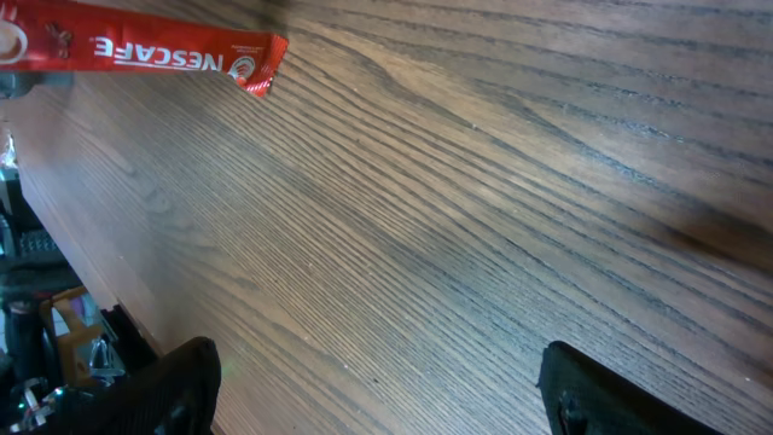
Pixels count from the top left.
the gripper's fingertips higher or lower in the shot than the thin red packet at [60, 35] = lower
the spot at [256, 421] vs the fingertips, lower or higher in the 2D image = lower
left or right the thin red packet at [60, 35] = left
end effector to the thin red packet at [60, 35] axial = 7 cm
